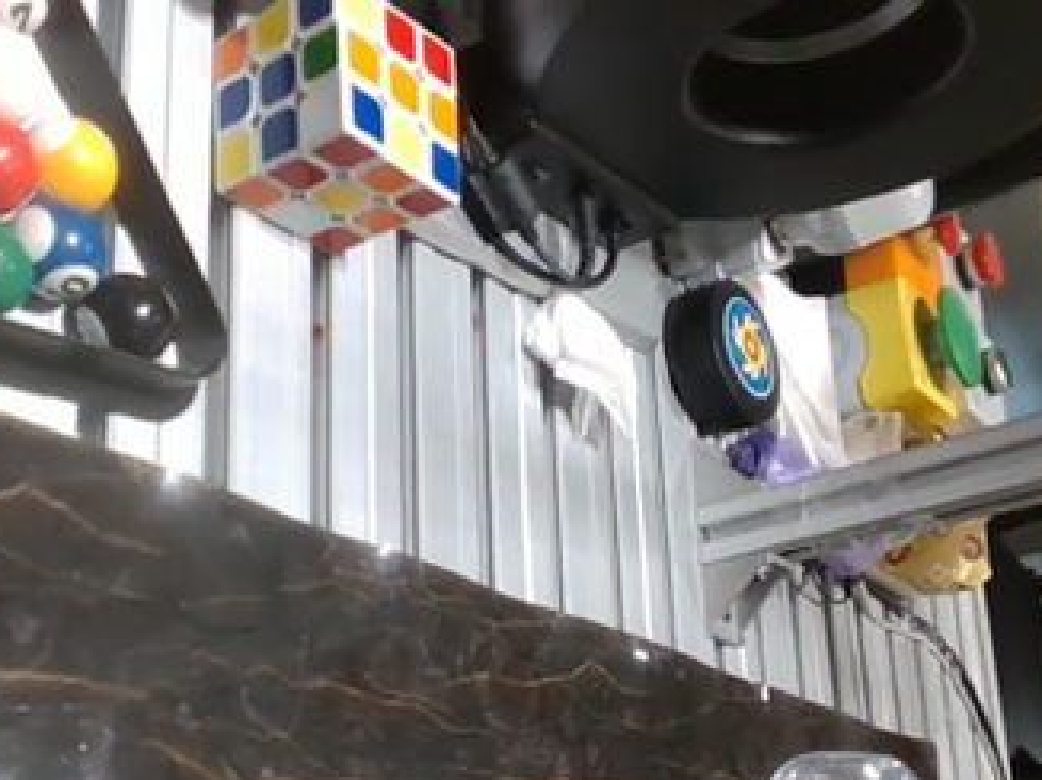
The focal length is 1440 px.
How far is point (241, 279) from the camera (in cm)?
45.6
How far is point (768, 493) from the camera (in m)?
0.666
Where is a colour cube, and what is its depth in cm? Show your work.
Position in the image: (337, 107)
Edge pixels: (215, 126), (458, 126)
Apparent size = 458 - 215 = 243 px
Real size ≈ 7.7 cm
Depth = focal length * real size / apparent size = 1440 * 7.7 / 243 = 45.6 cm
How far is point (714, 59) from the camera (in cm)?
55.7
